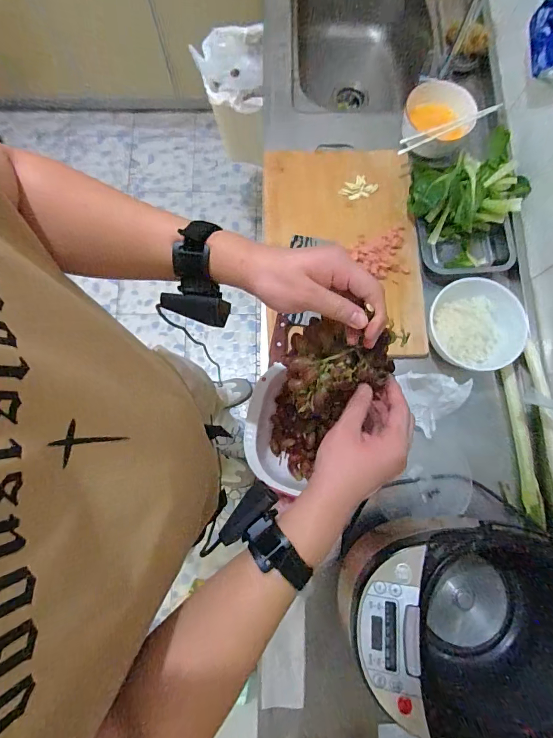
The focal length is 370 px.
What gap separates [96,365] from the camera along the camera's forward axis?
0.265 m

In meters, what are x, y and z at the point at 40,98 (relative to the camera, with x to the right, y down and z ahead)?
(-1.051, -1.204, 1.671)

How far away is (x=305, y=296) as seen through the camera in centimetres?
34.1

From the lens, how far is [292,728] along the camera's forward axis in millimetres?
682

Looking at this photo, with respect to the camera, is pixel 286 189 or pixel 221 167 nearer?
pixel 286 189

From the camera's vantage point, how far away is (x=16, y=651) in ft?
0.570

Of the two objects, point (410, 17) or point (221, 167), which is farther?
point (221, 167)

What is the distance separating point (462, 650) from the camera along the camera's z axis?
59.5cm

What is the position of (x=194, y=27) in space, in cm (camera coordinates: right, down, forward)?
(-31.3, -130.3, 143.1)

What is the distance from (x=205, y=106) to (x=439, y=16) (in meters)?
1.071

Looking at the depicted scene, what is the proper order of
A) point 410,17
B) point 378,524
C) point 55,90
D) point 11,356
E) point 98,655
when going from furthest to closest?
point 55,90
point 410,17
point 378,524
point 98,655
point 11,356

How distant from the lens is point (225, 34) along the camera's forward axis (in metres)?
1.008

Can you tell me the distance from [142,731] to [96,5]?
2.019 m

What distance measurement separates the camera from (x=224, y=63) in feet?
3.183

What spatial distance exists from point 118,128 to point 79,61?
27.2cm

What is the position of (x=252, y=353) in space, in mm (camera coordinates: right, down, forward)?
(-104, -69, 1626)

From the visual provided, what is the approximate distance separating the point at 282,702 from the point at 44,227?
0.774 metres

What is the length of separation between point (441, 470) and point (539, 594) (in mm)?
230

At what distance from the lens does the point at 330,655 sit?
0.713 metres

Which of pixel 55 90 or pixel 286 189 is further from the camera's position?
pixel 55 90

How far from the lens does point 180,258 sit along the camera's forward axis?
0.363 metres

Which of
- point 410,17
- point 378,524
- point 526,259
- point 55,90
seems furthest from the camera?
point 55,90

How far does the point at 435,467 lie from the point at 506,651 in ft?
0.951
